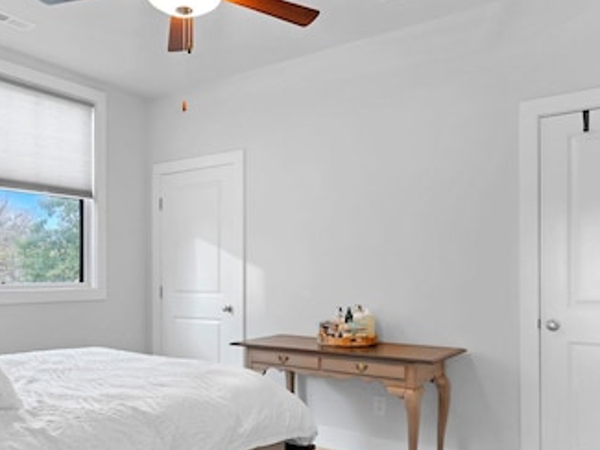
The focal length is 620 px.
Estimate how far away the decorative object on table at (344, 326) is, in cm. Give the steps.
Edges: (319, 326), (376, 326)
Real span ≈ 34.8 cm
Span in pixels = 376 − 319 = 57 px
Distance from the camera = focal length × real span ÷ span in pixels = 620 × 34.8 ÷ 57 = 378.5 cm
